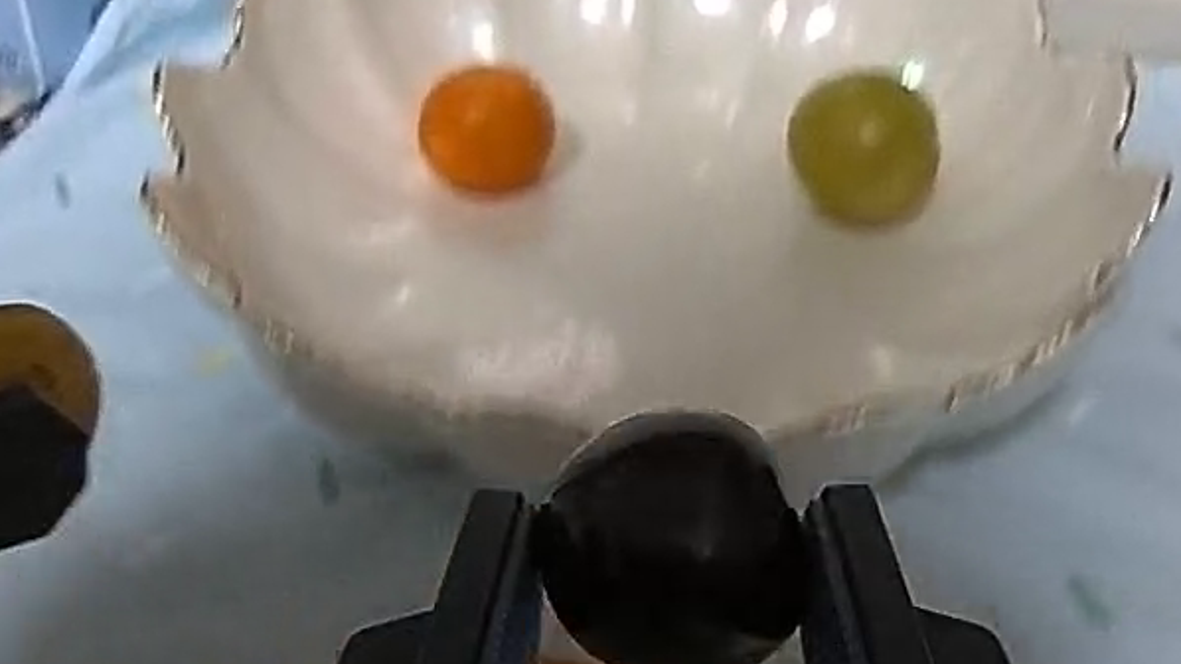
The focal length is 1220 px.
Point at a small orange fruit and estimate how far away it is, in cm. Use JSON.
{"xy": [486, 129], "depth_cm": 38.0}
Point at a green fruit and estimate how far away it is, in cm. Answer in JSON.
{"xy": [862, 149], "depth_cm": 36.5}
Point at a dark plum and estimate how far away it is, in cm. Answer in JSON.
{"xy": [674, 554], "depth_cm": 11.0}
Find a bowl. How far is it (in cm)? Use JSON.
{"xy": [1069, 99], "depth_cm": 36.0}
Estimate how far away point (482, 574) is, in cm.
10.4
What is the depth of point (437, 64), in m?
0.425
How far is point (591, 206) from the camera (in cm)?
39.2
